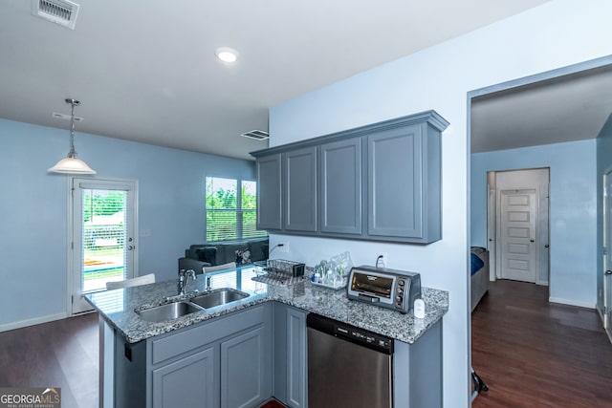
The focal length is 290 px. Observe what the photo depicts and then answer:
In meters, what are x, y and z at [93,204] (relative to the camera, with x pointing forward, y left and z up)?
(4.51, 3.33, 0.00)

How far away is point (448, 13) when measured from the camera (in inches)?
69.6

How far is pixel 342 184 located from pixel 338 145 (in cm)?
32

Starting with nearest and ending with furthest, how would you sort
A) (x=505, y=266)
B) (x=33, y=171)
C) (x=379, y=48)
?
(x=379, y=48)
(x=33, y=171)
(x=505, y=266)

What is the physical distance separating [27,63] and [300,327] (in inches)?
118

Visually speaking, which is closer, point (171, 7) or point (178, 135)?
point (171, 7)

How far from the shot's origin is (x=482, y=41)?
191 centimetres

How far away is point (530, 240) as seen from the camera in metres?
6.25

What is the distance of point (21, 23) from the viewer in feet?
6.00

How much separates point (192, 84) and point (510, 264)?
725 centimetres

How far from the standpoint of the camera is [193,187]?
5.78m

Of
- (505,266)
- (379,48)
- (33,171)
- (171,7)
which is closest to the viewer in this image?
(171,7)

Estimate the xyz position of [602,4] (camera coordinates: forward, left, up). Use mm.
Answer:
(1526, -1573, 1059)

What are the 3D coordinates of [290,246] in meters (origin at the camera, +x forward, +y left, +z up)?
(3.09, 0.17, -0.45)

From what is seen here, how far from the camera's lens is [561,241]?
4930mm

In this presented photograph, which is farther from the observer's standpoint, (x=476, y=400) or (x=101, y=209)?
(x=101, y=209)

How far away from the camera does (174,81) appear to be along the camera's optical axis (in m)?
2.66

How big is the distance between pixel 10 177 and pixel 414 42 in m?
5.10

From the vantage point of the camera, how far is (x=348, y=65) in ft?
7.87

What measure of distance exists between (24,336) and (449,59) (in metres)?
5.49

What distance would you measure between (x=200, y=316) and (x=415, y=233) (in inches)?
58.1

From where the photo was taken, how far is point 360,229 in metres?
2.19

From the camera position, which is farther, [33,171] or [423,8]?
[33,171]
